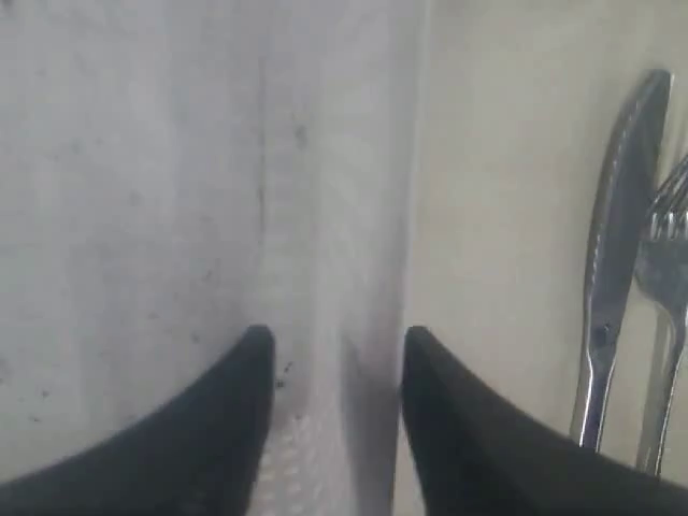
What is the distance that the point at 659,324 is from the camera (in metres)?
0.215

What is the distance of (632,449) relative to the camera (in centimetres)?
22.6

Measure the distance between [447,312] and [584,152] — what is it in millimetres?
78

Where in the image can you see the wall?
(312, 216)

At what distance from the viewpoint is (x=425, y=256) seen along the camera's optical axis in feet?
0.646

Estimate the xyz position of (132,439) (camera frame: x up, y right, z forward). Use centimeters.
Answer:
(-2.7, -2.7, 7.0)

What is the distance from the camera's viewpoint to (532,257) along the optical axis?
0.205 metres

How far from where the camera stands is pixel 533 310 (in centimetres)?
20.9

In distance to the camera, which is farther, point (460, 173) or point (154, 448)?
point (460, 173)

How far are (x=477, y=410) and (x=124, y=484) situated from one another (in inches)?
1.97

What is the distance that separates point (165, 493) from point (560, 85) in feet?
0.615

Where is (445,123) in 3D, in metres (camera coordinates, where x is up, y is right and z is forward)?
(0.040, 0.037, 0.191)

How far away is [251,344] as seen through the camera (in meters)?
0.104

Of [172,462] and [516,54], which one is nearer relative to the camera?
[172,462]

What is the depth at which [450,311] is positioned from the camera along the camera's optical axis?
0.678ft

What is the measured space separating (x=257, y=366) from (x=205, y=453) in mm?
32

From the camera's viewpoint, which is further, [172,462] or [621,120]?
[621,120]

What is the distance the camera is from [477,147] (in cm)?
19.5
